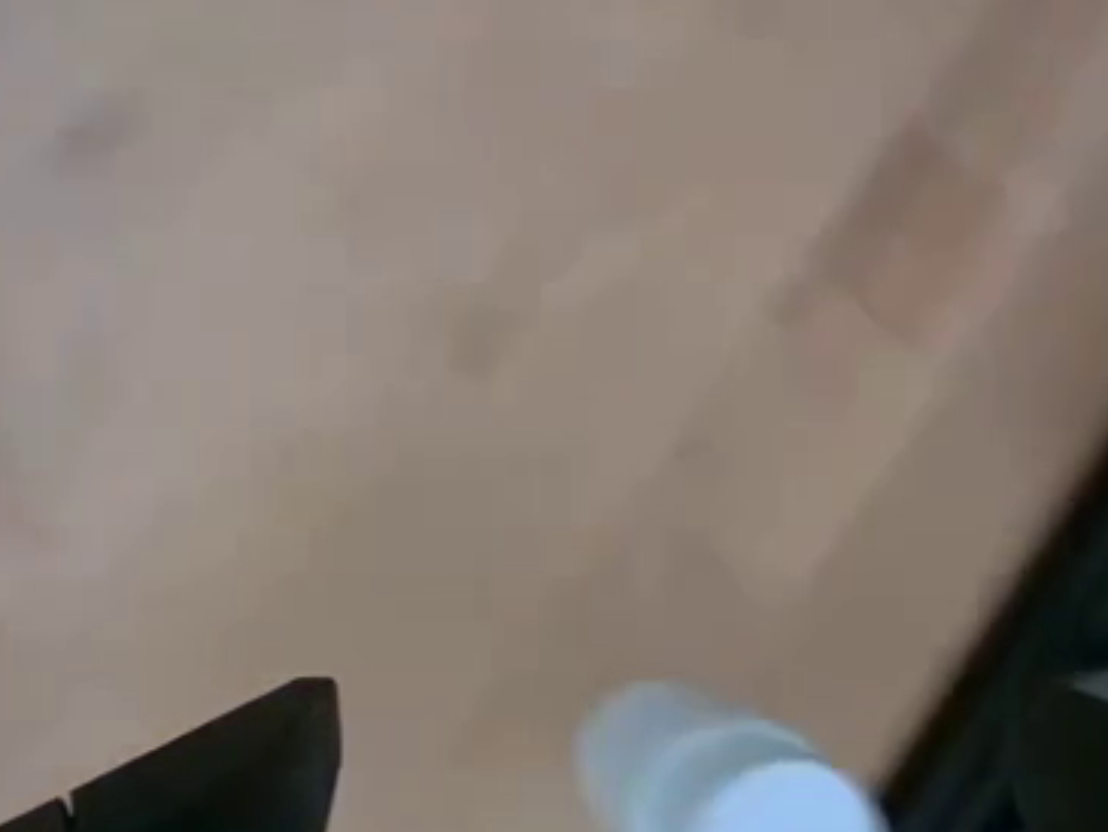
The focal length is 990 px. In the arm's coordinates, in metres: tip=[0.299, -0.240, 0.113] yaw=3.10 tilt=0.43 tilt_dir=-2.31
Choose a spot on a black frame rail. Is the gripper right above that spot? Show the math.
Black frame rail: pixel (1091, 569)
Where the gripper would land: (453, 626)
Gap right in the image ~ 0.164 m
Gap up in the image ~ 0.010 m
Image right, in the arm's axes = (cos(yaw), sin(yaw)) = (cos(3.10), sin(3.10)) = (-0.999, 0.042)
Image up, in the arm's axes = (-sin(yaw), cos(yaw)) = (-0.042, -0.999)
Move = gap right * image right + gap up * image up = 0.164 * (-0.999, 0.042) + 0.010 * (-0.042, -0.999) = (-0.164, -0.003) m
Target = tip + move = (0.299, -0.240) + (-0.164, -0.003) = (0.135, -0.243) m
Distance to move = sqrt((-0.164)**2 + (-0.003)**2) = 0.164 m
Lined up (within 0.02 m)? 0.164 >= 0.02, so no
